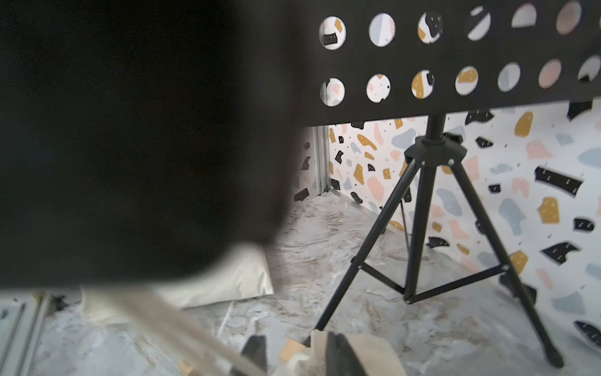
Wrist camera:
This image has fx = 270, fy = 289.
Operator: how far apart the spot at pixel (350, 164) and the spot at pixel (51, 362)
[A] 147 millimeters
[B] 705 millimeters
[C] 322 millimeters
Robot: B
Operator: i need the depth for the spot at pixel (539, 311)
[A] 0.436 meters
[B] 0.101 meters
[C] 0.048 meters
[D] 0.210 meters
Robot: A
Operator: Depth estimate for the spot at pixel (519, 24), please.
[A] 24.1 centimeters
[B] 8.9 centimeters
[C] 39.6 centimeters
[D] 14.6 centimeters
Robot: A
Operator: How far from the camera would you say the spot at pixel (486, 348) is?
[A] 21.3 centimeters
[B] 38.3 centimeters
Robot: B
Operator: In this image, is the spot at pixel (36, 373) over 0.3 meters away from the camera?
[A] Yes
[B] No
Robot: A
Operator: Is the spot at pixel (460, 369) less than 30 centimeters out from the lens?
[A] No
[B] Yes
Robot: A
